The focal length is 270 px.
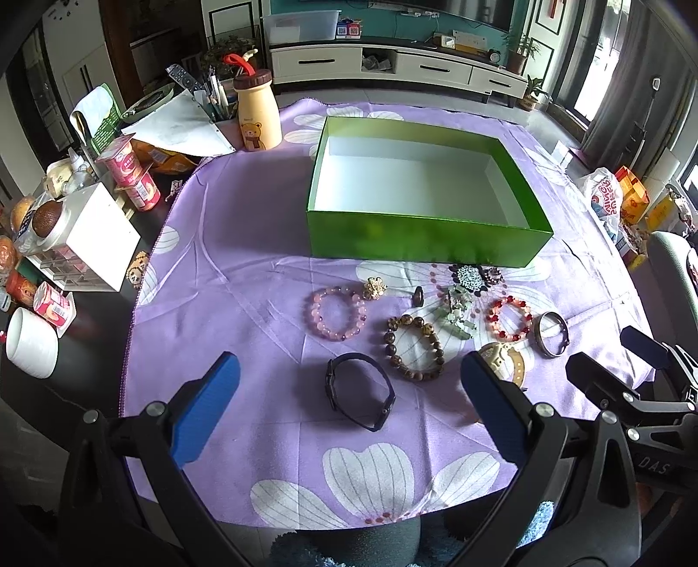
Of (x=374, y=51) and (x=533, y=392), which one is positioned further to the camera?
(x=374, y=51)

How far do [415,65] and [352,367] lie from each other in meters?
2.01

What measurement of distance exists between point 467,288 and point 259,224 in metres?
0.26

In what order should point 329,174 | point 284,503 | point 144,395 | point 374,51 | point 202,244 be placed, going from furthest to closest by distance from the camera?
point 374,51 → point 329,174 → point 202,244 → point 144,395 → point 284,503

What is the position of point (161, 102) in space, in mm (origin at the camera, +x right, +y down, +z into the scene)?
(-360, -334, 336)

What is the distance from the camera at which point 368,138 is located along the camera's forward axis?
0.37 m

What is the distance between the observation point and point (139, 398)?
20.1 centimetres

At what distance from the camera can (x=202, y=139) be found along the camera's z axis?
0.35 m

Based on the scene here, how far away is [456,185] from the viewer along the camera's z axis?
0.38 meters

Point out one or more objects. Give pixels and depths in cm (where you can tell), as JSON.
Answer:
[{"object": "pink bead bracelet", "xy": [338, 312]}, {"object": "black band", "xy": [359, 391]}, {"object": "yellow bear bottle", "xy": [258, 116], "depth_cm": 35.9}, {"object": "empty green box", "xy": [419, 244], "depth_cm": 27.2}, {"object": "purple flowered cloth", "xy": [244, 279], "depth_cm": 28.2}, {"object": "white mug", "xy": [30, 349]}]

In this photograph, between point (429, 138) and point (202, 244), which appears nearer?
point (202, 244)

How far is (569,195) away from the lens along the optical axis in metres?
0.40

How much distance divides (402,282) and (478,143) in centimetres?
27.5

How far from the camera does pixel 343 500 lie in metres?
0.17

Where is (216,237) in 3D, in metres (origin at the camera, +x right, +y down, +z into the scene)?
(-0.169, -0.050, 0.311)

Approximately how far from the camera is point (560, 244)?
0.33m

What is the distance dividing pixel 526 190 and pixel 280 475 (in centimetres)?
42.5

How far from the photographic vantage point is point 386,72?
148.4 cm
